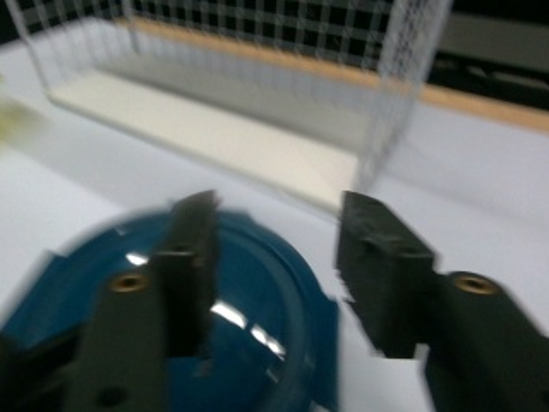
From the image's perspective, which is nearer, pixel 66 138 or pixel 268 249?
pixel 268 249

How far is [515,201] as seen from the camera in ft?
1.122

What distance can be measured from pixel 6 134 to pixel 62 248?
205 mm

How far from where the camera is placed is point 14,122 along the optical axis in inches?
15.83

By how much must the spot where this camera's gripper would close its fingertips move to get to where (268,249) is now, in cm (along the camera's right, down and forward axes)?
(-0.2, 1.5, 8.8)

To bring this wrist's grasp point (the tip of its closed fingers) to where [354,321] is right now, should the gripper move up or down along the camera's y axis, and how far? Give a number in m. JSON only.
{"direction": "down", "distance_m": 0.066}

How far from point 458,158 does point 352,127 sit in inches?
4.27

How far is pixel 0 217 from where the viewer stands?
29.4 centimetres

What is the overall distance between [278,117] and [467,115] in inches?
8.91

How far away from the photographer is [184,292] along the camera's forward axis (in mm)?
76

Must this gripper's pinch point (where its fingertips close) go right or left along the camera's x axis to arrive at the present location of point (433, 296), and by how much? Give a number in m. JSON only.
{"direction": "right", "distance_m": 0.031}

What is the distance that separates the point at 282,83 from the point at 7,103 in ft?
1.144

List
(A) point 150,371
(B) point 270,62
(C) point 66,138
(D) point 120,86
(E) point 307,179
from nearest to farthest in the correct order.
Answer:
(A) point 150,371, (E) point 307,179, (C) point 66,138, (D) point 120,86, (B) point 270,62

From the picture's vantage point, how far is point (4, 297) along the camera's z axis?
0.785 ft

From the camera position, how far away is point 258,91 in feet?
1.467

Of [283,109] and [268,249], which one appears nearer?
[268,249]

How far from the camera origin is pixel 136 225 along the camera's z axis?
0.204m

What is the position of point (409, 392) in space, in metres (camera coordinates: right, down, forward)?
(0.075, 0.104, 0.214)

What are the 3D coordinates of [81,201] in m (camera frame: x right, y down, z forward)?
(-0.170, -0.004, 0.314)

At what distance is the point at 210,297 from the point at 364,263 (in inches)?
1.42

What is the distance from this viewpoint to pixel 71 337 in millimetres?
67

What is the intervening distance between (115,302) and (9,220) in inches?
11.79

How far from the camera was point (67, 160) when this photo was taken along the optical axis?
1.166 feet

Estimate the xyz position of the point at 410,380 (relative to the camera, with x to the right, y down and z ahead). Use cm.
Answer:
(7.7, 10.0, 21.9)

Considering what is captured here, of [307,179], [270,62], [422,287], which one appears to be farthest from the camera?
[270,62]

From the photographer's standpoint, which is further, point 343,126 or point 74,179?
point 343,126

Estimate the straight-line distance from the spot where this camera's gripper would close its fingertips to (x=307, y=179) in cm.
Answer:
22.0
